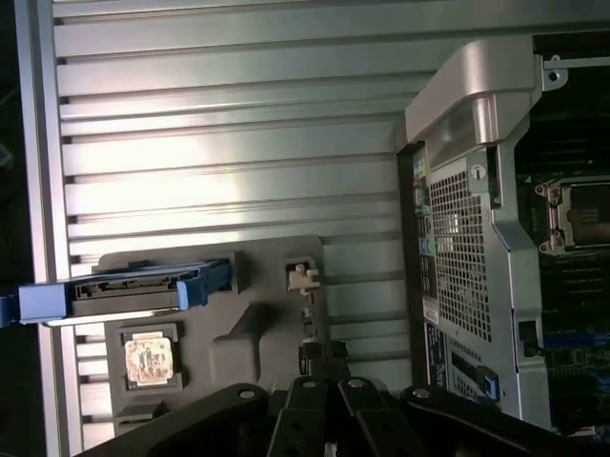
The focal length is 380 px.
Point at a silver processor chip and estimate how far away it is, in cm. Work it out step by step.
Position in the image: (149, 357)
Edges: (146, 332), (151, 384)
Span in the image = sqrt((151 - 146)**2 + (384 - 332)**2) = 52 px
Real span ~ 4.9 cm
Depth = focal length * real span / span in the image = 380 * 4.9 / 52 = 35.8 cm
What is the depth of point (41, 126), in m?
0.371
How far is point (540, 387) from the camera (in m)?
0.205
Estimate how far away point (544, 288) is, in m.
0.356
